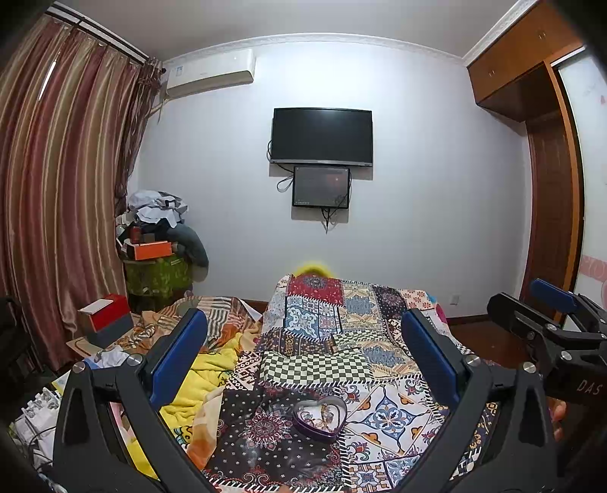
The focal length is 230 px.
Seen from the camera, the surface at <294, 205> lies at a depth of 163.3 centimetres.
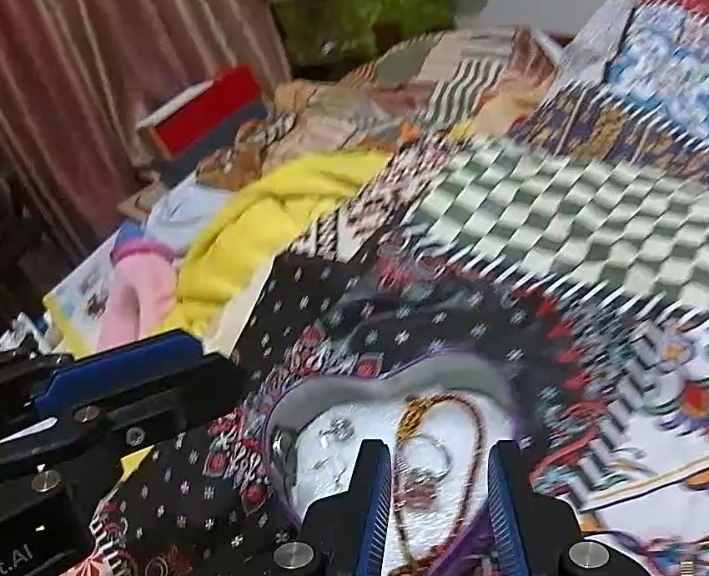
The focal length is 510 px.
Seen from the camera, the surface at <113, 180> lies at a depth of 155.5 centimetres.
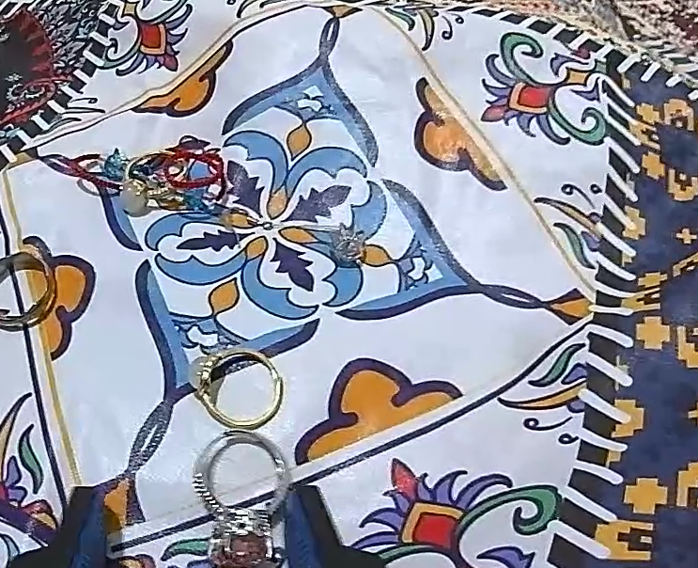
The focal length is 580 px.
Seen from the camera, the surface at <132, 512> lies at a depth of 11.1 centimetres.
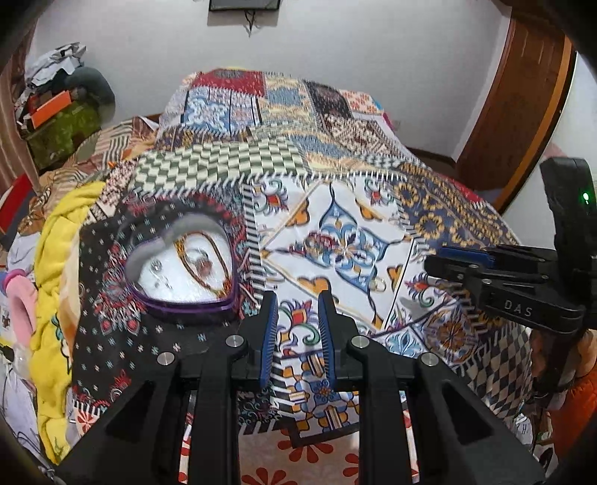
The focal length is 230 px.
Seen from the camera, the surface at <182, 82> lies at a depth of 56.3 centimetres.
